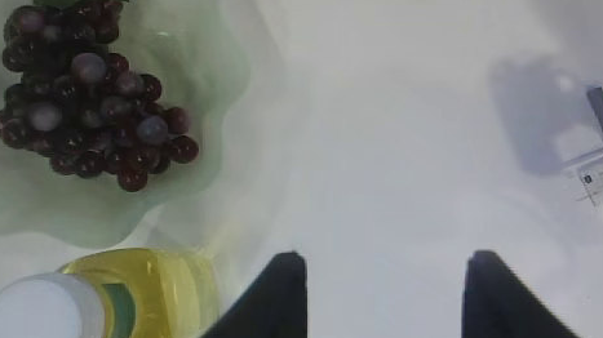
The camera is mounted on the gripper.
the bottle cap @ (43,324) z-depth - 23.9 centimetres
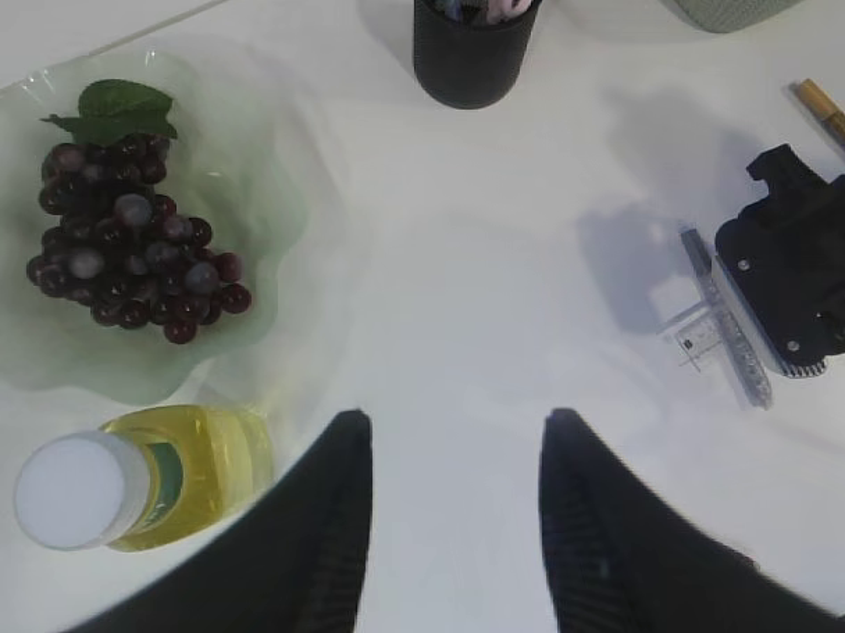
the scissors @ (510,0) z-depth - 40.6 centimetres
